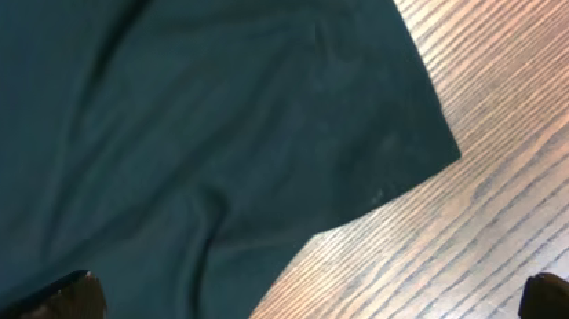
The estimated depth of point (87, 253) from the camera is 34.7 cm.
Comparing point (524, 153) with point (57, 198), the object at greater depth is point (57, 198).
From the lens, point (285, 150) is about 29.9 cm away.
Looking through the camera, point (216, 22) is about 30.0 cm away.
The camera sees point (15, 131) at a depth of 35.4 cm.
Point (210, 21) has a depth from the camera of 30.1 cm.
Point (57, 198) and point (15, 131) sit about 6.2 cm from each other.
